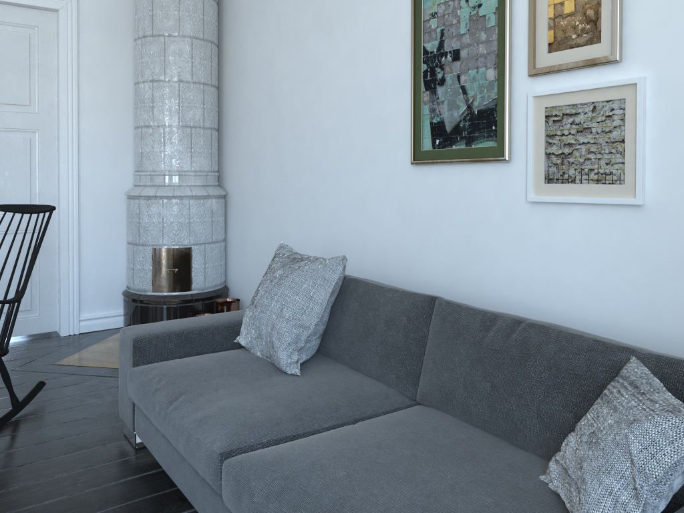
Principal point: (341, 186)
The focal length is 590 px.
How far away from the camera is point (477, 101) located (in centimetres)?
241

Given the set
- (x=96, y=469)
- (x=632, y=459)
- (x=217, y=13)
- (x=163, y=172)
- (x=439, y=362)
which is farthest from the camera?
(x=217, y=13)

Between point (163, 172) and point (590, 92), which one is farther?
point (163, 172)

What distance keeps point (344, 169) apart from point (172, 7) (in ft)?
6.16

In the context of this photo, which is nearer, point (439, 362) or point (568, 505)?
point (568, 505)

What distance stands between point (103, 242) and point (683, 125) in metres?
3.93

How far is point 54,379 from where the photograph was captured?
334cm

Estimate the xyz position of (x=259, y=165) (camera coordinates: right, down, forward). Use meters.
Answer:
(-0.56, -0.14, 4.01)

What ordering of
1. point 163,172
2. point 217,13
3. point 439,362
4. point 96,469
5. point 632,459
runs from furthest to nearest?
point 217,13 → point 163,172 → point 96,469 → point 439,362 → point 632,459

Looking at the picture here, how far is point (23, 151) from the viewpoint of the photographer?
4.16m

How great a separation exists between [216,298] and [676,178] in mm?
3221

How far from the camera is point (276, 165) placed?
12.5 feet

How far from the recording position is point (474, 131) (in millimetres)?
2429

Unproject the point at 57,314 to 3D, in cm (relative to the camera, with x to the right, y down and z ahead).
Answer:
(-208, 94, 430)

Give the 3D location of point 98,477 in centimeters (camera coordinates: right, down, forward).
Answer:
(-93, 112, 225)

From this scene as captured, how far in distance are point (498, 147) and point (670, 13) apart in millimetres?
751

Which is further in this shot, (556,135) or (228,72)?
(228,72)

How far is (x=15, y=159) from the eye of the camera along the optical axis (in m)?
4.13

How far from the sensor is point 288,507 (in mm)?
1406

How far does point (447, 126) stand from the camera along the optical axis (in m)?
2.56

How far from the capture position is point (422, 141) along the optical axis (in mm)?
2686

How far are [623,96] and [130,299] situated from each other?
344 centimetres

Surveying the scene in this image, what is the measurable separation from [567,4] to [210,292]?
10.1 ft
